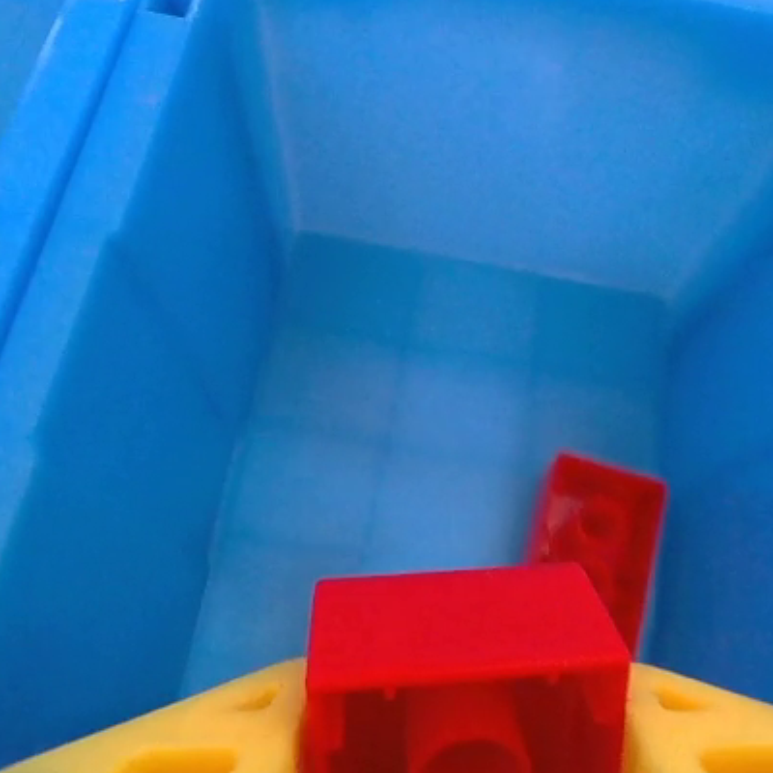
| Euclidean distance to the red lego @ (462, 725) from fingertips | 19 millimetres. |
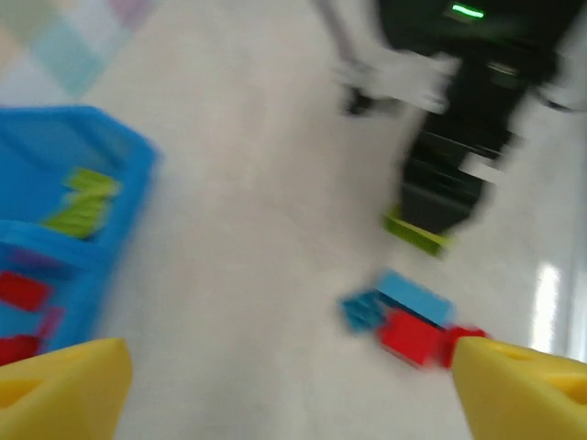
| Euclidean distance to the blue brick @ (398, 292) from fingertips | 235 millimetres. |
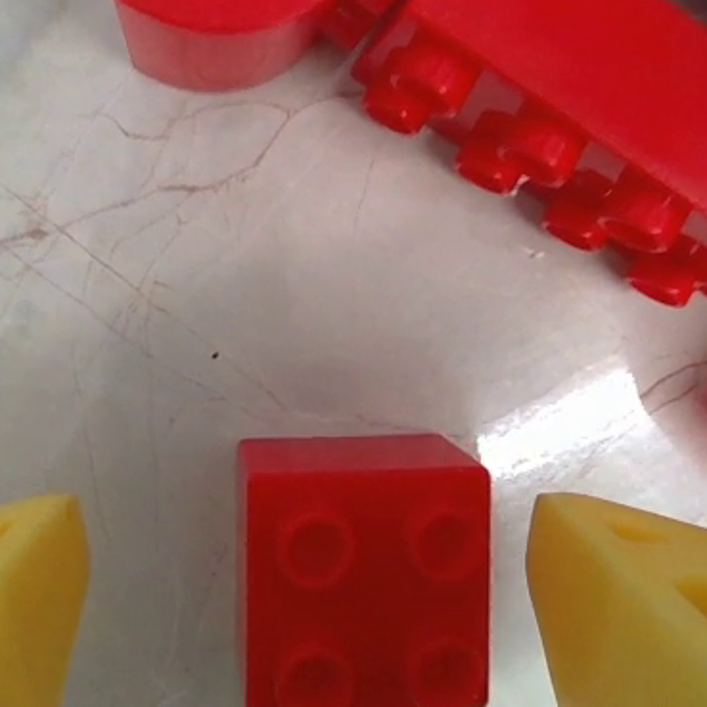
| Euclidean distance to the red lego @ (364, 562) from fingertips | 8 millimetres. |
